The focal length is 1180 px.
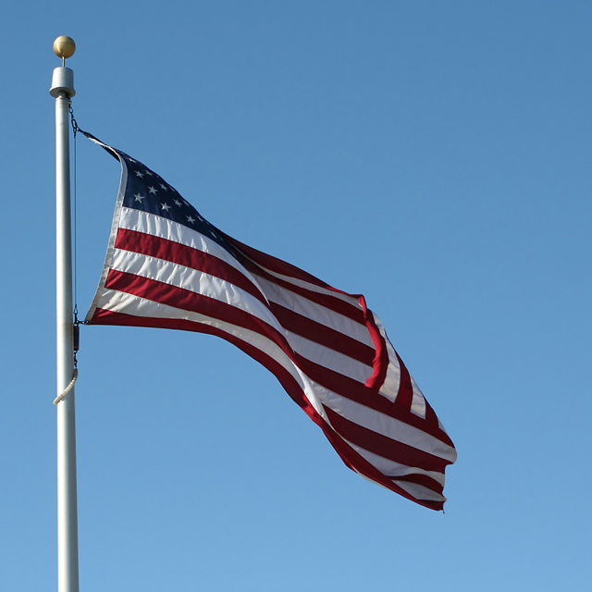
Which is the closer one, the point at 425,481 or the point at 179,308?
the point at 179,308

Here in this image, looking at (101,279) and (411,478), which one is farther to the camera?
(411,478)

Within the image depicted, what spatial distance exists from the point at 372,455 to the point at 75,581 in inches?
225

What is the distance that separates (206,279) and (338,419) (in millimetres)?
3178

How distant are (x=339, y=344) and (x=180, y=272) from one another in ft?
11.9

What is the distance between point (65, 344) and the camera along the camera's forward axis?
48.2ft

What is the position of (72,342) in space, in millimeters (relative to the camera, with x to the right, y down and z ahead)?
(-2808, 587, 14781)

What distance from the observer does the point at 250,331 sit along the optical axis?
16.5 m

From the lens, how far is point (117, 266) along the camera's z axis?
15.6 meters

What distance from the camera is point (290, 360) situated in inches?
670

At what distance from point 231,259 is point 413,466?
4606 mm

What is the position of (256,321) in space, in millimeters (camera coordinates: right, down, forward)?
(-550, 356, 16438)

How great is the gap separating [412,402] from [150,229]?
5.32 metres

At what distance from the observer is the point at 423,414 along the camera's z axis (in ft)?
61.9

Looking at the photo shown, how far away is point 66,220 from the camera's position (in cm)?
1512

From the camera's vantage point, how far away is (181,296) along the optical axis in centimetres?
1594

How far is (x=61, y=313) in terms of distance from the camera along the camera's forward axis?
14773mm

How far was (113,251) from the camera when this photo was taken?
51.5 feet

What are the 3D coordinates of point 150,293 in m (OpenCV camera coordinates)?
(-1.95, -0.03, 15.73)

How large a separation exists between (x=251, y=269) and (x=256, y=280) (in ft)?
0.63
